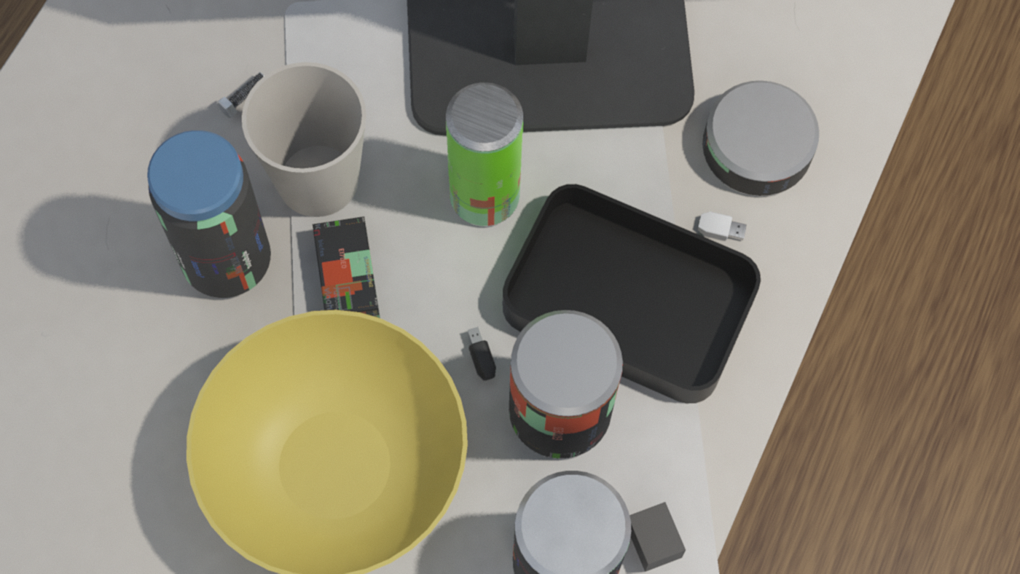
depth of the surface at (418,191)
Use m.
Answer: 1.26 meters
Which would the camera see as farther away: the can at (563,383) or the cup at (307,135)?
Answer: The cup
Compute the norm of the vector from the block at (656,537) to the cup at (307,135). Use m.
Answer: 0.40 meters
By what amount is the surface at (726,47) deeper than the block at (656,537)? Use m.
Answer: 0.17 meters
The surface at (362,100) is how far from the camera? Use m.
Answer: 1.17 meters
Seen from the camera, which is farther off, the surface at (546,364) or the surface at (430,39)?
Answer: The surface at (430,39)
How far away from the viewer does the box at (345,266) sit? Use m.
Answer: 1.21 meters
